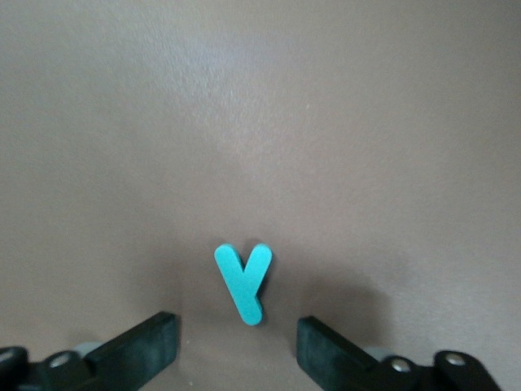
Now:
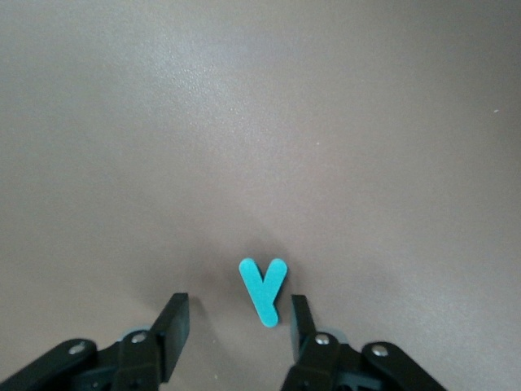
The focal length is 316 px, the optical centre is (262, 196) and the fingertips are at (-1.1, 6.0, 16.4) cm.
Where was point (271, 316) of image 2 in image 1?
[253, 311]
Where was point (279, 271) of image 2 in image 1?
[263, 259]
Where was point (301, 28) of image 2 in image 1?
out of view
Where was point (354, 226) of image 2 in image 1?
[352, 204]
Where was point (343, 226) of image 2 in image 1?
[339, 205]
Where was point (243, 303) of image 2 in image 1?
[220, 297]
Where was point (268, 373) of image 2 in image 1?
[253, 380]
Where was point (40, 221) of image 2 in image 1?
out of view
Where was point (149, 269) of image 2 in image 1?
[109, 258]
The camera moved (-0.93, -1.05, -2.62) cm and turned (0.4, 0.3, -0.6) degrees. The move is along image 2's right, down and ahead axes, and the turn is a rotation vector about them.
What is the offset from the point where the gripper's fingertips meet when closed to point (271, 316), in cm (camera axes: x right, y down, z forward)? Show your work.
In image 1: (253, 311)
Lens distortion: small
With the camera's turn undone = (253, 311) rotated by (-0.4, -0.3, 0.6) degrees = (250, 313)
Shift in x = 250 − 271 = -21 px
Pixels from centre = 250 − 262 = -12 px
Depth = (focal length × move right − pixels from centre × move ahead) / shift = (316 × (-0.93) − (-12) × (-2.62)) / (-21) = (-293.88 − 31.44) / (-21) = -325.32 / (-21) = 15.5 cm
Right of the camera = (x − centre x) × depth / focal length = (271 − 262) × 15.5 / 316 = 0.4 cm
Down from the camera = (y − centre y) × depth / focal length = (316 − 196) × 15.5 / 316 = 5.9 cm
From the fingertips = (right, down, depth) − fingertips = (0.4, 5.9, 15.5) − (-1.1, 6.0, 16.4) = (1.5, -0.1, -0.9) cm
Would the fingertips close on that exact spot? yes
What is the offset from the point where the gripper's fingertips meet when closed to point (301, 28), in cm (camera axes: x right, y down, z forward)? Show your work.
In image 1: out of view, so can't triangulate
Depth ≈ 16.5 cm
Right of the camera = (x − centre x) × depth / focal length = (301 − 262) × 16.5 / 316 = 2.0 cm
Down from the camera = (y − centre y) × depth / focal length = (28 − 196) × 16.5 / 316 = -8.8 cm
From the fingertips = (right, down, depth) − fingertips = (2.0, -8.8, 16.5) − (-1.1, 6.0, 16.4) = (3.1, -14.8, 0.1) cm
Would the fingertips close on that exact spot? no
